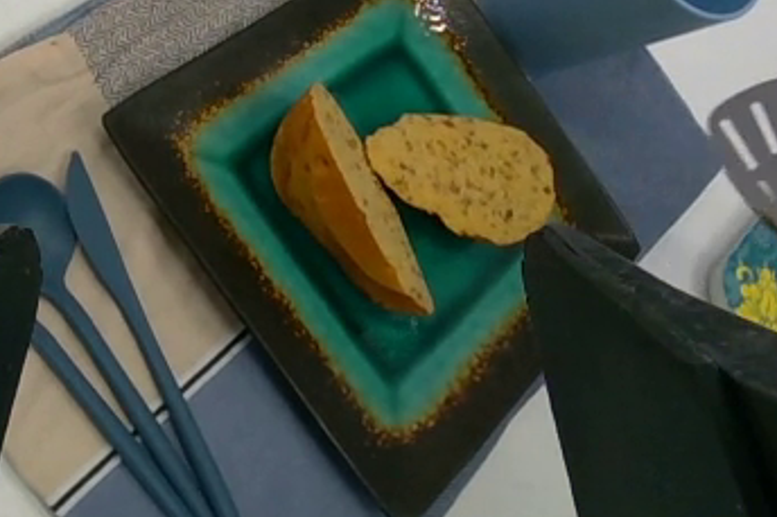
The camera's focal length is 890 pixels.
> Tell me the distance between the camera and the plate. Answer in millimetres.
387 millimetres.
> In the real world, how long is the bread? Answer in millimetres.
91 millimetres.
